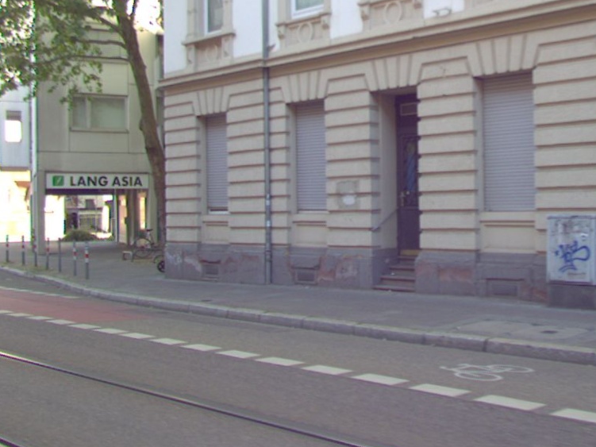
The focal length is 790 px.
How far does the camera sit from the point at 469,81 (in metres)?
12.4

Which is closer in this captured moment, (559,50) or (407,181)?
(559,50)

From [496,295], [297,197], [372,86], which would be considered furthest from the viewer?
[297,197]

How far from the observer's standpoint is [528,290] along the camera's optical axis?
38.2 ft

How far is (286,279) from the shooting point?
15.7 meters

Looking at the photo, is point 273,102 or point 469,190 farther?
point 273,102

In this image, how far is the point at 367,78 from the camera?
1406 centimetres

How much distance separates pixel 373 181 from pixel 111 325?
5082mm

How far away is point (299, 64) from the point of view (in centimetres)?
1529

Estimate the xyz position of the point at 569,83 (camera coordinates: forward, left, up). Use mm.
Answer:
(11123, -3964, 1981)

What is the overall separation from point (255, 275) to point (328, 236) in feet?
6.14

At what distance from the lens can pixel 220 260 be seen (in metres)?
17.1

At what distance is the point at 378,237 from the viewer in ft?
46.2

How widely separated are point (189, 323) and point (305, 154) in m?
5.04

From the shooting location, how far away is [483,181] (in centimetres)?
1249

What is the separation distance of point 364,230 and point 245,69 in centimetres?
435

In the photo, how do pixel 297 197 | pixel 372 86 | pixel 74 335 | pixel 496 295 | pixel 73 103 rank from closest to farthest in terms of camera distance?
1. pixel 74 335
2. pixel 496 295
3. pixel 372 86
4. pixel 297 197
5. pixel 73 103

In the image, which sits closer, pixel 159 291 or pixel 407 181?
pixel 407 181

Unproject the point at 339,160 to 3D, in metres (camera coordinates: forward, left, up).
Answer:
(14.66, -0.80, 1.13)

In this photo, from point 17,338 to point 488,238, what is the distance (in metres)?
6.91

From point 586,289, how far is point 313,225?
607 cm

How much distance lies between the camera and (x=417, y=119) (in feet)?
46.4

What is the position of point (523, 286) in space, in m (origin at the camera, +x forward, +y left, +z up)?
(11.72, -3.43, -0.93)
